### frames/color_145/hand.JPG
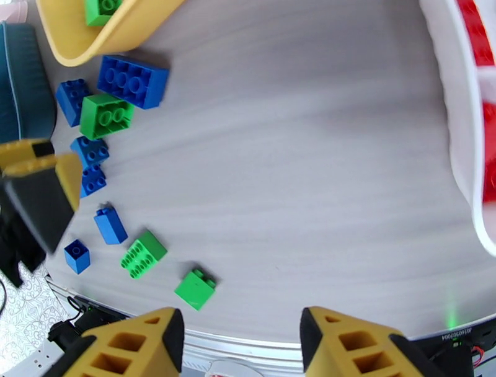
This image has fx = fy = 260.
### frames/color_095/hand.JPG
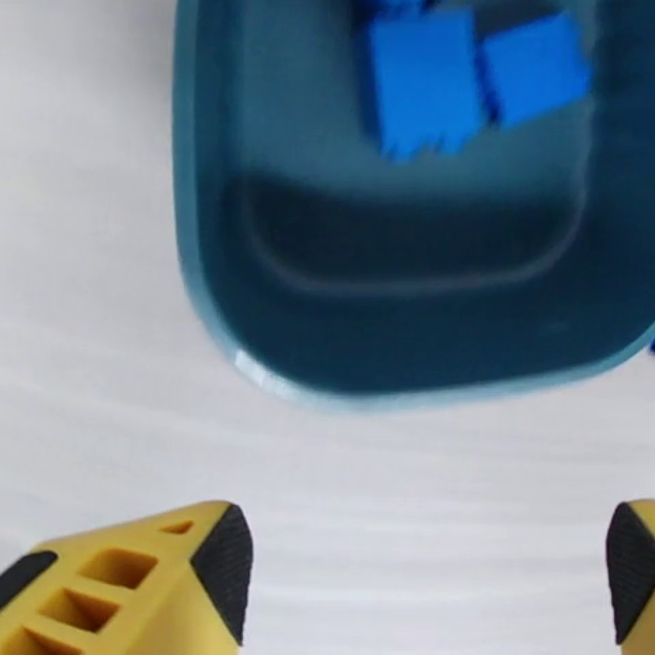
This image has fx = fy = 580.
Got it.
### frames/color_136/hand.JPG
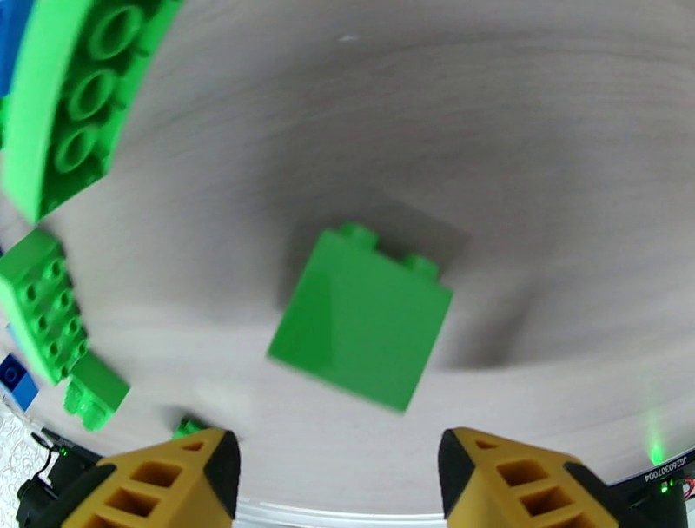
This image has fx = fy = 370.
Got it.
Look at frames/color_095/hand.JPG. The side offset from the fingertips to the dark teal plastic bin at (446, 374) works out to 0.9 centimetres right.
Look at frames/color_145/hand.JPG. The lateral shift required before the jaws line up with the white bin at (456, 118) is 13.5 centimetres right.
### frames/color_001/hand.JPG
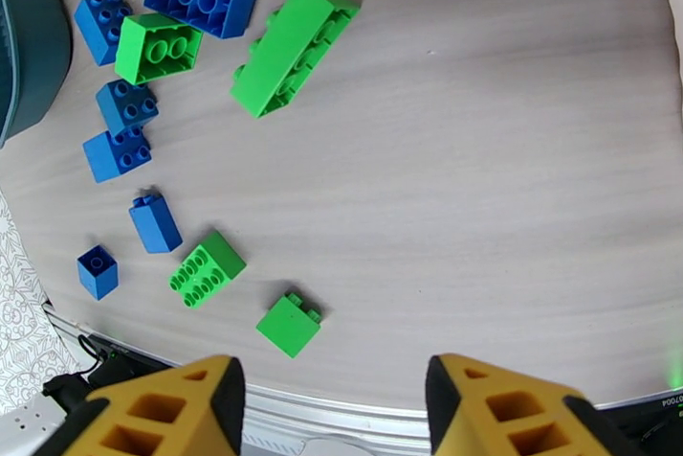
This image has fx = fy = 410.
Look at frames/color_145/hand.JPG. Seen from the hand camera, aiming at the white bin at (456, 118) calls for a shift up.
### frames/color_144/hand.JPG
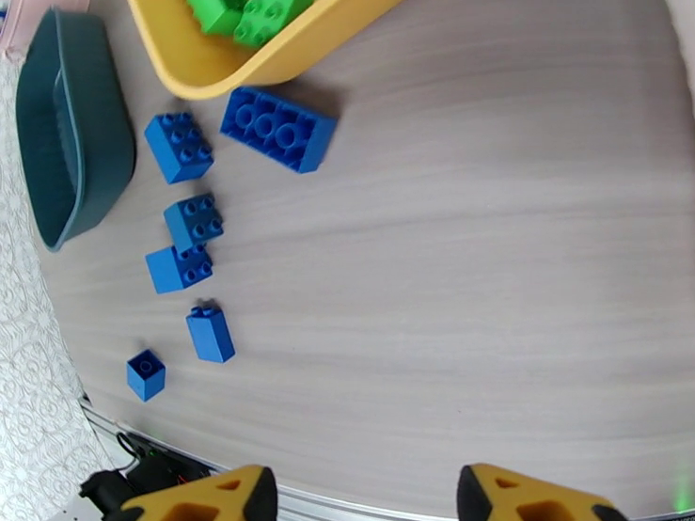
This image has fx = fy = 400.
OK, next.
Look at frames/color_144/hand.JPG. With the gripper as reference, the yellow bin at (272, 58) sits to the left.
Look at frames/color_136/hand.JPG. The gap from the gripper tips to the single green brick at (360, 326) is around 4.2 centimetres.
